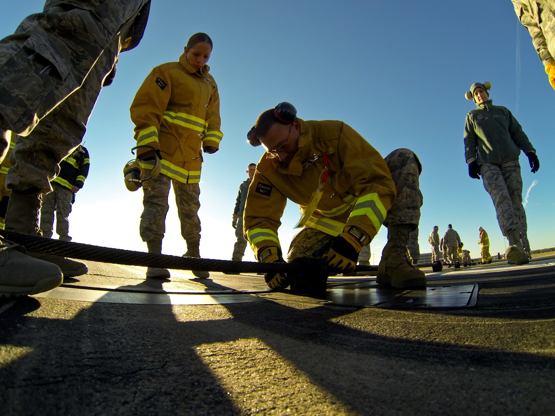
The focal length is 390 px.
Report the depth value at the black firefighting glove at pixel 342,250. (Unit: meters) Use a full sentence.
Looking through the camera, the black firefighting glove at pixel 342,250 is about 1.259 m away.
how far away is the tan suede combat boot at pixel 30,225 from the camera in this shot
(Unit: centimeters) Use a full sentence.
Looking through the camera, the tan suede combat boot at pixel 30,225 is about 128.2 cm away.
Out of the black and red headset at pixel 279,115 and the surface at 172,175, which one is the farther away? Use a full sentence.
Seen from the camera, of the black and red headset at pixel 279,115 and the surface at 172,175 the further one is the surface at 172,175.
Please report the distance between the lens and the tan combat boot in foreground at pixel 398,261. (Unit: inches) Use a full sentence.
From the lens, the tan combat boot in foreground at pixel 398,261 is about 58.8 in away.
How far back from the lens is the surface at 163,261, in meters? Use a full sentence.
The surface at 163,261 has a depth from the camera of 1.075 m.
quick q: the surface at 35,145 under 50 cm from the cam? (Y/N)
N
